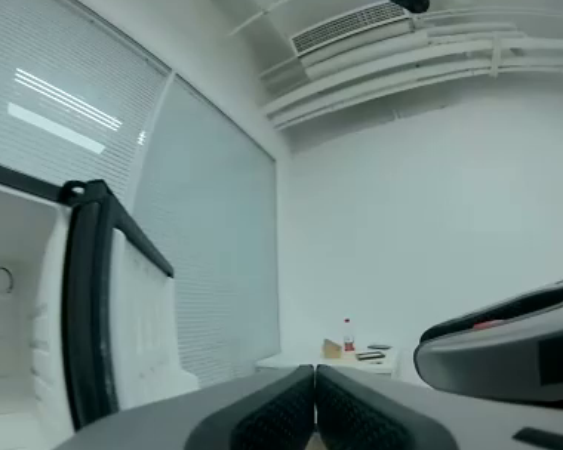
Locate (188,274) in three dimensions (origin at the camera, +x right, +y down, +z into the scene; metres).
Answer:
(-0.453, 0.233, 1.049)

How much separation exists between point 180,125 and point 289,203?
3.690 ft

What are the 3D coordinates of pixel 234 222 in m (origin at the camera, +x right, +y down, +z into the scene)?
(-0.293, -0.016, 1.415)

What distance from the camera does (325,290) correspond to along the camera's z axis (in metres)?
1.681

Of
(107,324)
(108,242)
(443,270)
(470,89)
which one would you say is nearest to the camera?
(107,324)

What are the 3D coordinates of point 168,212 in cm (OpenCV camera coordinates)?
(-53.6, -6.7, 103.0)

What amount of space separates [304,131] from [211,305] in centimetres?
196.5

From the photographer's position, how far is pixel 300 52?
152.8 cm

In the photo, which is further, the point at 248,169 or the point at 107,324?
the point at 248,169

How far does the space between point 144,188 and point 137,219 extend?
15.0 centimetres

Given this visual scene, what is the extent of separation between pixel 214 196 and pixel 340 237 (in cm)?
99.8

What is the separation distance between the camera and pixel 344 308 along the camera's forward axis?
5.105ft

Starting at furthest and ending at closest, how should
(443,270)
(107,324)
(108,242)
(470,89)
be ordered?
1. (470,89)
2. (443,270)
3. (108,242)
4. (107,324)

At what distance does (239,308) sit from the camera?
1.272m

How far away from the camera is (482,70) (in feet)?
3.977

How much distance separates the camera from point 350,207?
5.813ft

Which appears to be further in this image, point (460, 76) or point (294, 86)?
point (294, 86)

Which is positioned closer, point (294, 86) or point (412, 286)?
point (412, 286)

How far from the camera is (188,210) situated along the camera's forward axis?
1139 mm

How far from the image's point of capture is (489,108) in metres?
1.334

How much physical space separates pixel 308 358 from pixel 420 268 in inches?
38.14

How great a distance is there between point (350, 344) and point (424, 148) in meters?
1.587

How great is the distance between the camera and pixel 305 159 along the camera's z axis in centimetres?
217.3
